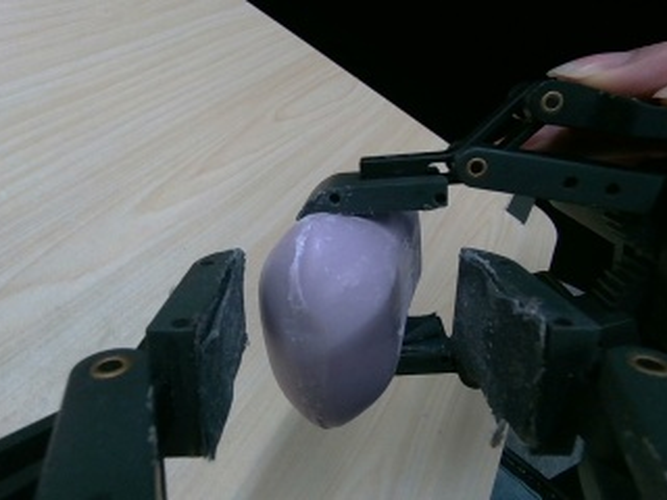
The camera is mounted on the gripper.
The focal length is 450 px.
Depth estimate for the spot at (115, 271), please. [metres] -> 0.241 meters
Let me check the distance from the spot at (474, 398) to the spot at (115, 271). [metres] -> 0.226 meters
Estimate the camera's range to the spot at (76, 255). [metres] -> 0.238 meters
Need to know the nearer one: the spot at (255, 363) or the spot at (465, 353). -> the spot at (465, 353)
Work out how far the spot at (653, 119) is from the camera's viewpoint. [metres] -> 0.108 meters
